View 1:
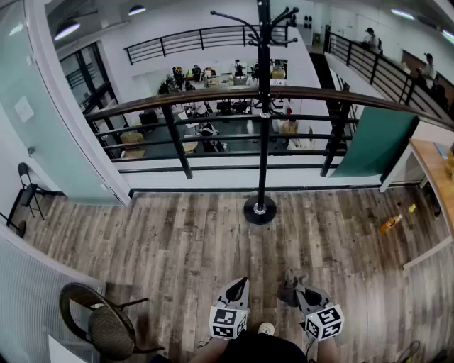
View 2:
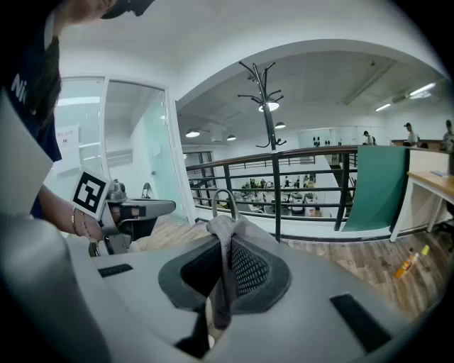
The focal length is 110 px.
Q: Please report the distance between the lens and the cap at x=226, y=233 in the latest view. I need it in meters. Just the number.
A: 0.09
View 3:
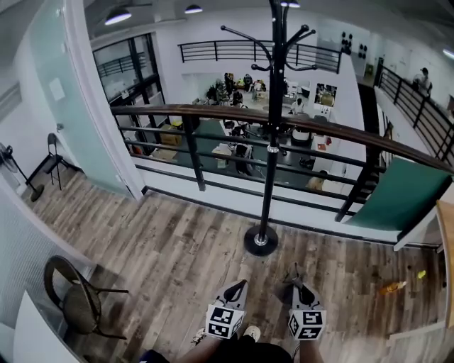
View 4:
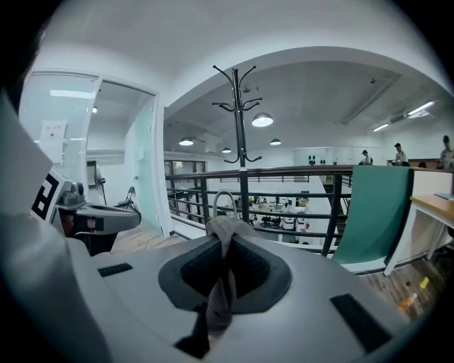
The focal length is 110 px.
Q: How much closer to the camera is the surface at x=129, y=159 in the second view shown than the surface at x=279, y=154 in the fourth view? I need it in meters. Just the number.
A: 2.60
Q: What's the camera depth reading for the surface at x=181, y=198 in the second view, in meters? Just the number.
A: 1.64
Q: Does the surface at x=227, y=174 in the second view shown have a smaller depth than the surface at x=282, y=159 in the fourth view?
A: yes
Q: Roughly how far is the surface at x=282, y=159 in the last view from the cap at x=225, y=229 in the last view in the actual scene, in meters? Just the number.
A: 6.27
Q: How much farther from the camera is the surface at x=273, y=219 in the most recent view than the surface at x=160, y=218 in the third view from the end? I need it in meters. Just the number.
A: 3.72
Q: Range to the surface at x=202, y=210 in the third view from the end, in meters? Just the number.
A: 1.91
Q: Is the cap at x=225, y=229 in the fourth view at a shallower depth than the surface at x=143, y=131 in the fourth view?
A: yes
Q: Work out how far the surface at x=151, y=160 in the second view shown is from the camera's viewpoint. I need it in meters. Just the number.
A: 1.93
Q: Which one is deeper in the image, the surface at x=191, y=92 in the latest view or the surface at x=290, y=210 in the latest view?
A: surface at x=290, y=210 in the latest view
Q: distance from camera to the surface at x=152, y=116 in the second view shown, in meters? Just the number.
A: 1.59
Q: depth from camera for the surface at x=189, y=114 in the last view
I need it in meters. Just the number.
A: 3.35
